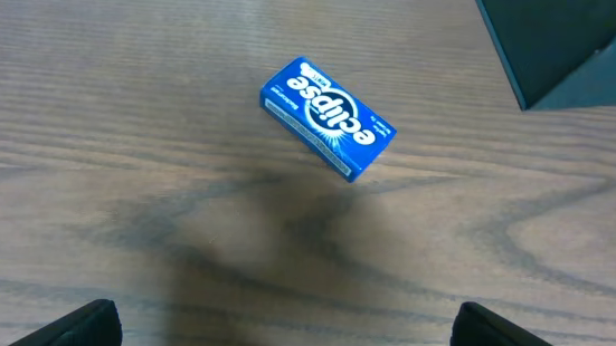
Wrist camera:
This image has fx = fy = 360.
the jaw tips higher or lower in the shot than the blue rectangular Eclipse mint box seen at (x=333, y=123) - Lower
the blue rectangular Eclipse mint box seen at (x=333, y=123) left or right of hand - Right
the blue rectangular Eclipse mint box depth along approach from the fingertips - 13.4 centimetres
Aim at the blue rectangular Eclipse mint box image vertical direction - Up
